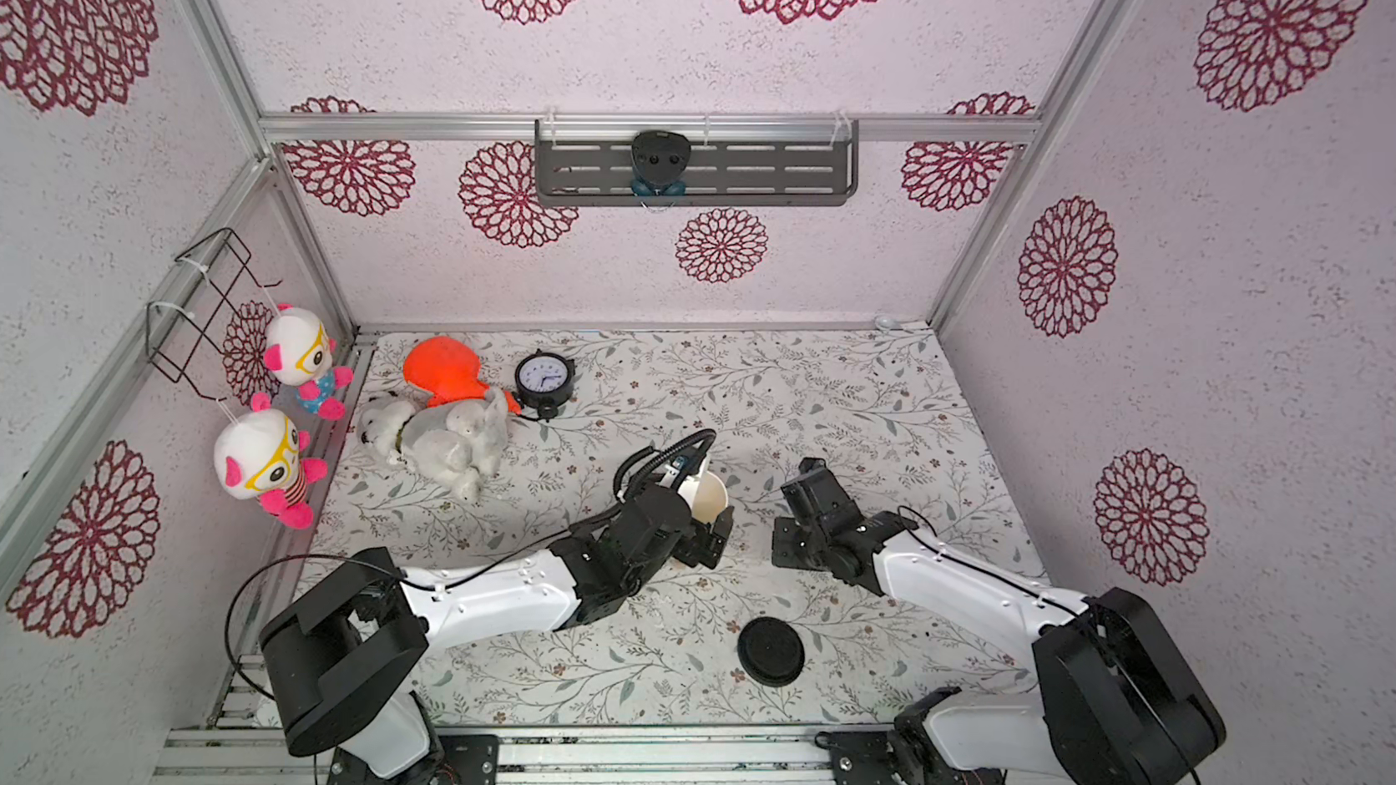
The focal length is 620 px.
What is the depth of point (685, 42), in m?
0.87
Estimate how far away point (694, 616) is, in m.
0.88
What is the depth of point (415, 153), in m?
0.99
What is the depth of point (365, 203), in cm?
106.1
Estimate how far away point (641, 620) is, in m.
0.88
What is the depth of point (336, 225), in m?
1.10
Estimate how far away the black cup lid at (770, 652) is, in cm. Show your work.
Endpoints: (735, 652), (805, 652)
True size ≈ 9.3 cm
Apparent size = 805 - 735 = 70 px
Distance = focal length * true size / apparent size = 620 * 9.3 / 70 = 82.4 cm
